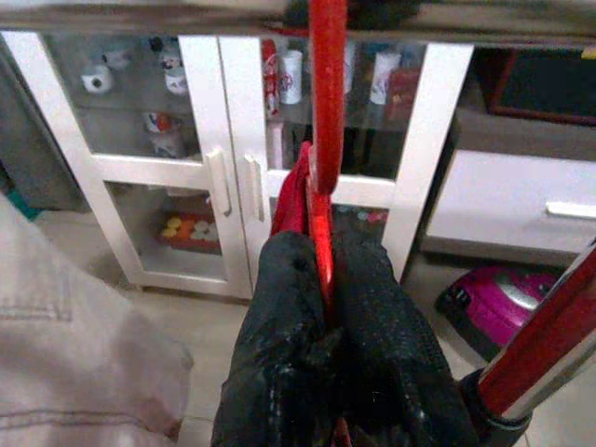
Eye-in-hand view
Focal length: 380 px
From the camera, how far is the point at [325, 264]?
0.075 metres
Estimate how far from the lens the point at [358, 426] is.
0.061 metres
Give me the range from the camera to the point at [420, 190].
0.695 metres
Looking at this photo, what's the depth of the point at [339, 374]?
0.062 metres
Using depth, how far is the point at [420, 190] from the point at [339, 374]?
0.673 metres
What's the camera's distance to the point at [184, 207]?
0.933 metres
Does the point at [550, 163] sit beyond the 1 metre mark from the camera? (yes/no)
no
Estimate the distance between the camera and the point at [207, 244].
1.038 metres
